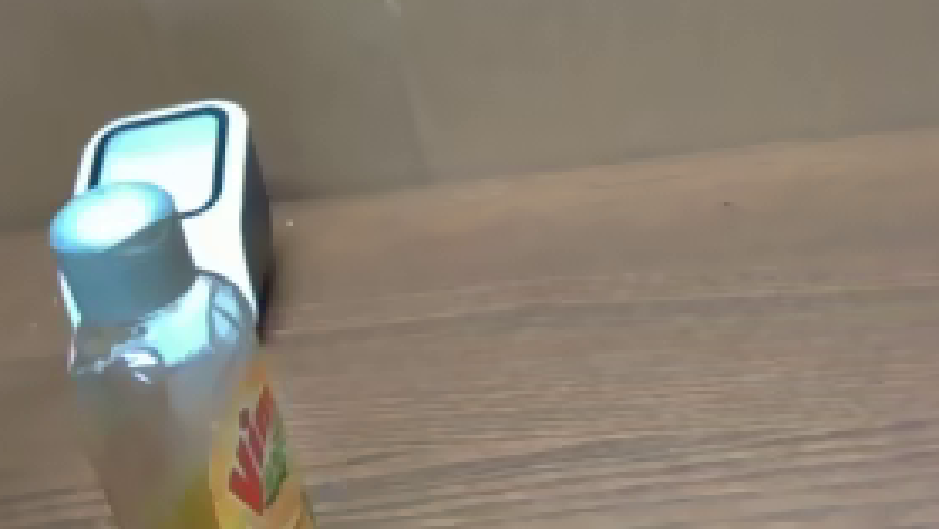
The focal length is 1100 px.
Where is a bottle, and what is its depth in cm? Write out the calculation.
Location: (190, 446)
Endpoints: (108, 497), (283, 437)
Size in pixels = sqrt((283 - 108)^2 + (497 - 437)^2) = 185 px
True size: about 4.6 cm
Distance from the camera = focal length * true size / size in pixels = 1100 * 4.6 / 185 = 27.4 cm
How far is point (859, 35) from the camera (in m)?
0.571
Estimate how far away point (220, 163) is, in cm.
53.8
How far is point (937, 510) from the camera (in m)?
0.342
